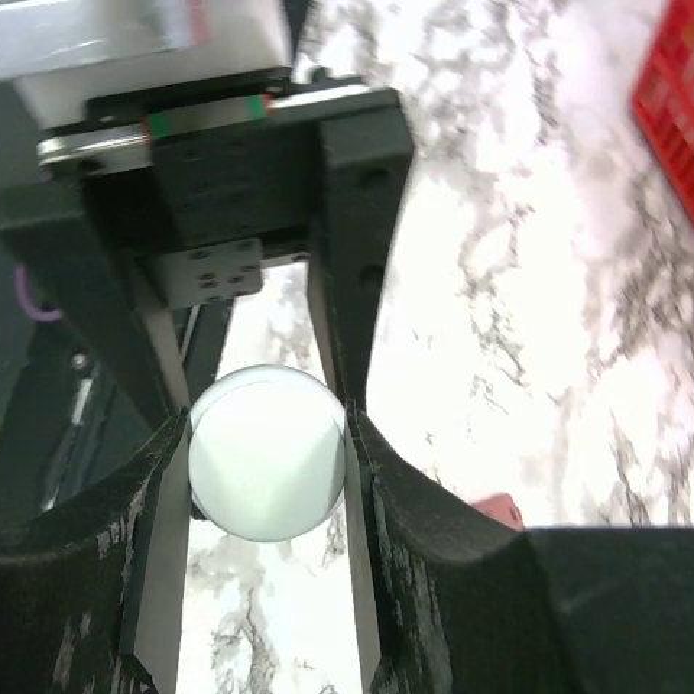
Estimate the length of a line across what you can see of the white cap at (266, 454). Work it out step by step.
Real size ~ 4.2 cm
Endpoints: (266, 366), (266, 541)
Size in the image = 541 - 366 = 175 px
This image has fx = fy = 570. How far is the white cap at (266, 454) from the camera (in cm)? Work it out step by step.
Distance from the camera = focal length * real size / size in the image = 570 * 4.2 / 175 = 13.7 cm
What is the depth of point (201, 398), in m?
0.139
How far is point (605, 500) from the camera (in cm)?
38.0
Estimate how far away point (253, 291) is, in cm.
21.5
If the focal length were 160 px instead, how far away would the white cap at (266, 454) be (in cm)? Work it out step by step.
Distance from the camera = focal length * real size / size in the image = 160 * 4.2 / 175 = 3.8 cm
